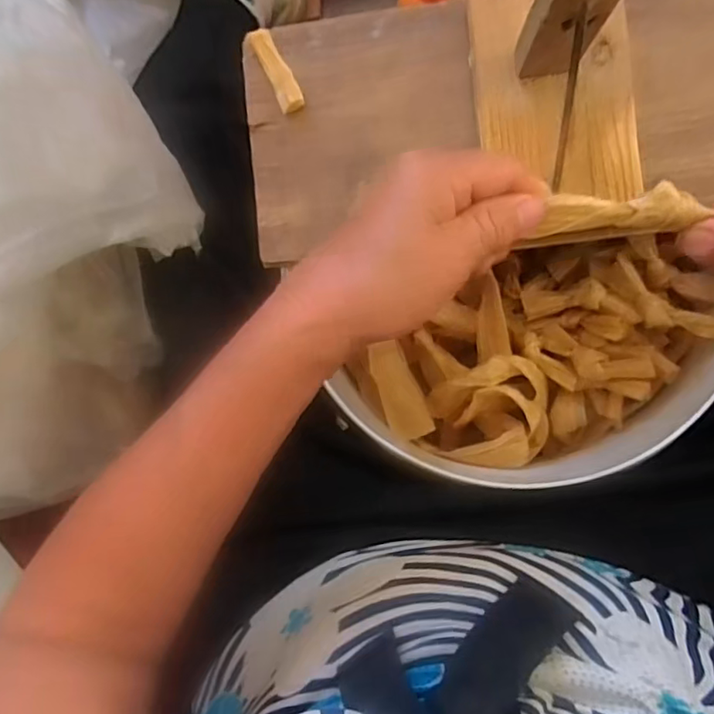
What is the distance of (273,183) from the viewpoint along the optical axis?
1.228 ft

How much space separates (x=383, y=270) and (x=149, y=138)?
0.192 meters

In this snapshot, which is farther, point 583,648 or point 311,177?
point 311,177

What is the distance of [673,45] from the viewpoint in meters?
0.346

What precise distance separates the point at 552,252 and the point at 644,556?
25.8 cm

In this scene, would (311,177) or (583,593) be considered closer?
(583,593)

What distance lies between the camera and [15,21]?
0.305m

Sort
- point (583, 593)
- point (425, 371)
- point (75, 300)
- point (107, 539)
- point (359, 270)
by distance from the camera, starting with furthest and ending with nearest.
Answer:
point (425, 371) > point (75, 300) > point (583, 593) > point (107, 539) > point (359, 270)

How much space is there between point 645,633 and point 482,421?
198 millimetres

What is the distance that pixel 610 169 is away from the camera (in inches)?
13.17

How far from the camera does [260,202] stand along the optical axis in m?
0.373

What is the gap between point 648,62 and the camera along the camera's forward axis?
34.1cm

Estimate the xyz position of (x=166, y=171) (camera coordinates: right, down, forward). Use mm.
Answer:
(-110, -107, 337)

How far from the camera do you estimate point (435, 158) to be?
24.1 cm

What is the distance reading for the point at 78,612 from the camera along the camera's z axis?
244mm

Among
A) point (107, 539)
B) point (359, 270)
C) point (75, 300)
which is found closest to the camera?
point (359, 270)

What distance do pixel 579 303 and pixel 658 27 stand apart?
174 millimetres

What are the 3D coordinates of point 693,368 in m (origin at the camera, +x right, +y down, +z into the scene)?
(0.231, 0.008, 0.398)

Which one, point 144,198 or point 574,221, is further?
point 144,198

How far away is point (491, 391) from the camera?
40.0 centimetres

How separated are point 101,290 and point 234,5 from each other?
362 millimetres

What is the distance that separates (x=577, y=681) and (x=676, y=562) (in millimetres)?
266

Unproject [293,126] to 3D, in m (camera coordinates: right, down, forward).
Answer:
(-0.041, -0.149, 0.376)
